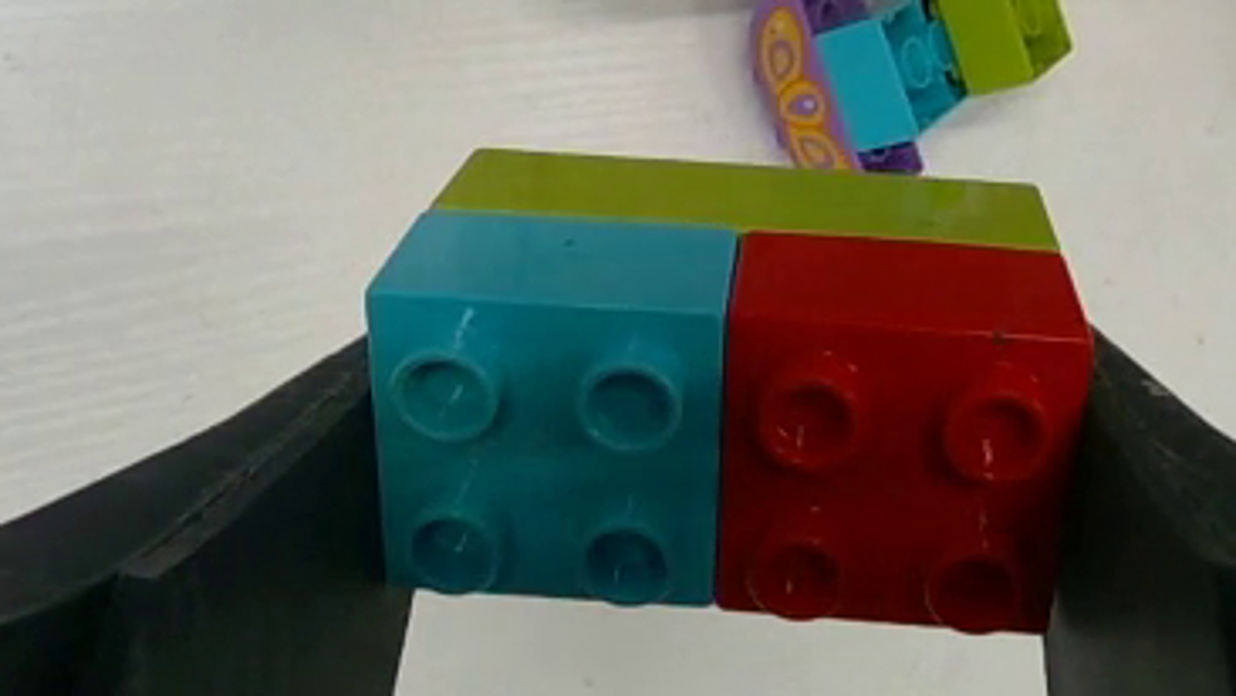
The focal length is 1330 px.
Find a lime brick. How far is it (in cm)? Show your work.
Position in the image: (501, 180)
Opposite edges: (455, 179), (1045, 218)
Size in the image = sqrt((1045 - 455)^2 + (218 - 179)^2) = 591 px
True size: about 6.0 cm
Distance from the camera = focal length * true size / size in the image = 1330 * 6.0 / 591 = 13.5 cm
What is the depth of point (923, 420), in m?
0.113
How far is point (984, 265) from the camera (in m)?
0.123
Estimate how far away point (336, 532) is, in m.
0.111
